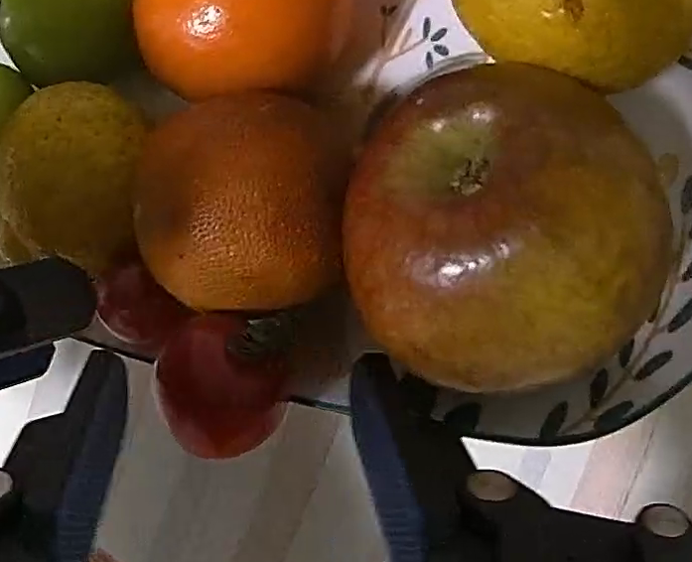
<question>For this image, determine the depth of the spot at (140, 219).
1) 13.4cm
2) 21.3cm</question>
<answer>1</answer>
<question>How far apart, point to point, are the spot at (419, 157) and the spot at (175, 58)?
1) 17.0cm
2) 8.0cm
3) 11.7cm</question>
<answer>2</answer>
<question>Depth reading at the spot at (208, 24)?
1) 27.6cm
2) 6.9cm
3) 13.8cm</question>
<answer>3</answer>
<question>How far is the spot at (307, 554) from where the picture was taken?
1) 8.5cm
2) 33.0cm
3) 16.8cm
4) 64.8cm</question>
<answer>3</answer>
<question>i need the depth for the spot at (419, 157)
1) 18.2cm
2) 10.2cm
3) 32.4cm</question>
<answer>2</answer>
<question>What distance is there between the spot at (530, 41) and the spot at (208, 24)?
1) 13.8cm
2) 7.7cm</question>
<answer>2</answer>
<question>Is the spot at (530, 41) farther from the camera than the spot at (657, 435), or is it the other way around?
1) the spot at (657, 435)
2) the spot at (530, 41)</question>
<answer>1</answer>
